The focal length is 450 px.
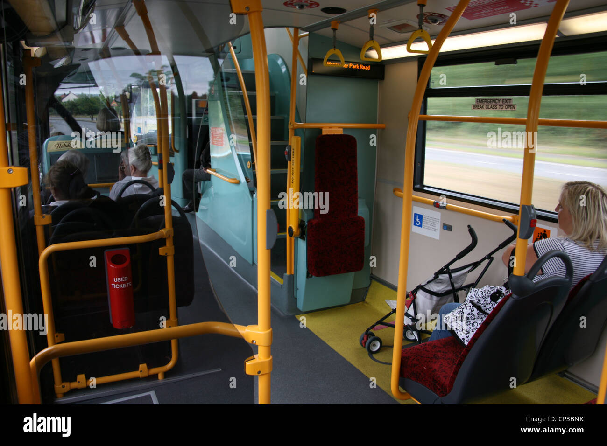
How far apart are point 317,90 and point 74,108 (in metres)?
2.94

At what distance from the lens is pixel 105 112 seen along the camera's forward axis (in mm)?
1812

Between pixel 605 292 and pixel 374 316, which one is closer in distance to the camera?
pixel 605 292

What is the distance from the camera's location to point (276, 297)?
194 inches

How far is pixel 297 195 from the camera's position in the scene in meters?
4.32

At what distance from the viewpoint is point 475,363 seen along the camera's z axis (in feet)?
7.88

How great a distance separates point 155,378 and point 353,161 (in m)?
2.89

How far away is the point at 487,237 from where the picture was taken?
3.97 m

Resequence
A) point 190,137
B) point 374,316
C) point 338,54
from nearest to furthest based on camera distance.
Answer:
1. point 190,137
2. point 338,54
3. point 374,316

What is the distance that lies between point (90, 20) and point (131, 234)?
931mm

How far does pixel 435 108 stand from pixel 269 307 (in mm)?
3548

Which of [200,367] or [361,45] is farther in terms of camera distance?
[361,45]

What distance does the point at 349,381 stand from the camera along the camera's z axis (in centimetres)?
358

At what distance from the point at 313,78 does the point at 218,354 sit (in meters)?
2.95

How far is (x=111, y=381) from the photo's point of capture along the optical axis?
7.39 feet

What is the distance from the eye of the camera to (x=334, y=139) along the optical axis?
4305 millimetres

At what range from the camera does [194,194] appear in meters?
2.28

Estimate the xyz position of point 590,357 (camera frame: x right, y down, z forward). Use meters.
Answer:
(2.14, 1.00, 3.32)

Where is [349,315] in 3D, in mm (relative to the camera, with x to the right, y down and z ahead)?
(494, 981, 4746)

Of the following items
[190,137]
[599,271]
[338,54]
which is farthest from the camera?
[338,54]

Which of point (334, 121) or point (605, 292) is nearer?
point (605, 292)

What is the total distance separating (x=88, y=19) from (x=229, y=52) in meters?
0.56
